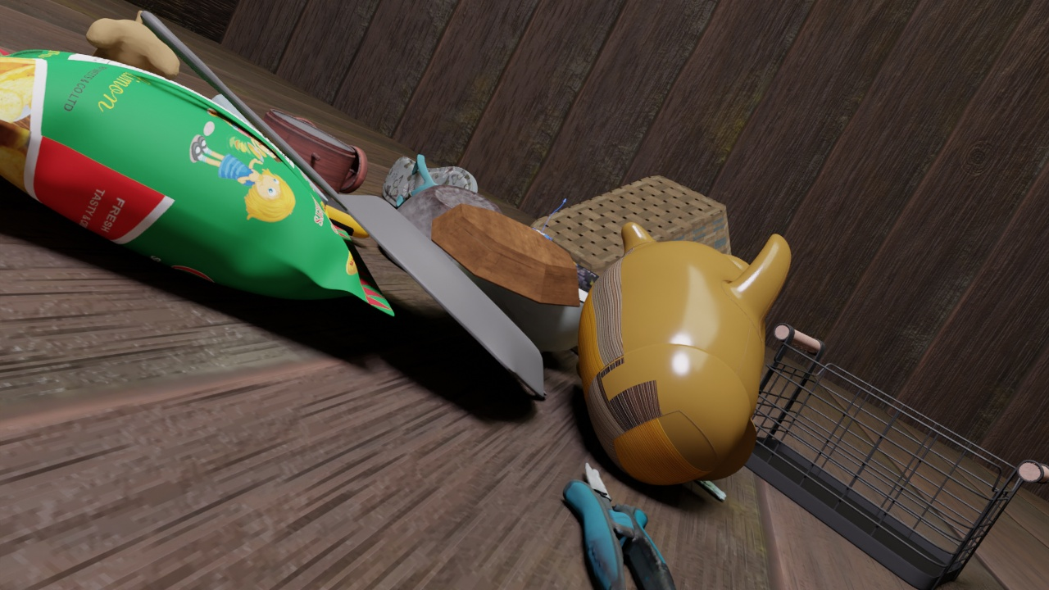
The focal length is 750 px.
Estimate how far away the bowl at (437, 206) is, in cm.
78.5
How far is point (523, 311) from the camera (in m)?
0.65
